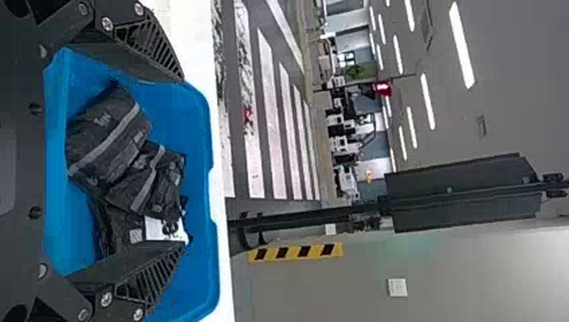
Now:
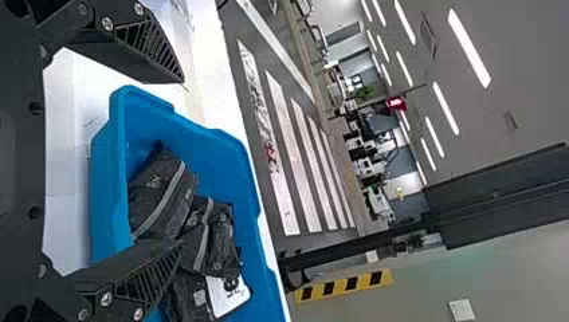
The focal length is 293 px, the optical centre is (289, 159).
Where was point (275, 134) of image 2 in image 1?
[257, 97]
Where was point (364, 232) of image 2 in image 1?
[325, 206]
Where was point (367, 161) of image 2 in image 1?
[343, 139]
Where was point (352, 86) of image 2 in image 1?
[344, 62]
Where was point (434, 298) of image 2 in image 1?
[375, 274]
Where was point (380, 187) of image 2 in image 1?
[351, 166]
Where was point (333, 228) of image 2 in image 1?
[298, 198]
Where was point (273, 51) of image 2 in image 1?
[269, 9]
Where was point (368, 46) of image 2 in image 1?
[367, 23]
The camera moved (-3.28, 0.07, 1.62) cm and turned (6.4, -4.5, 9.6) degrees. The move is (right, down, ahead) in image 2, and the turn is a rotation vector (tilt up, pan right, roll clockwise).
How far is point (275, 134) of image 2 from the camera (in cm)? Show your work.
Match in image 1: (257, 97)
Lens distortion: small
Without the rotation = (257, 97) rotated by (-6.4, 4.5, -9.6) degrees = (273, 135)
Shift in x = 273 − 275 = -2 px, too small to triangulate
Depth by eye ≈ 344.0 cm
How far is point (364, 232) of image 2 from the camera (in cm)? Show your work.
Match in image 1: (325, 206)
Lens distortion: small
Without the rotation = (325, 206) rotated by (-6.4, 4.5, -9.6) degrees = (360, 232)
Shift in x = 360 − 364 = -4 px, too small to triangulate
Depth by eye ≈ 685.9 cm
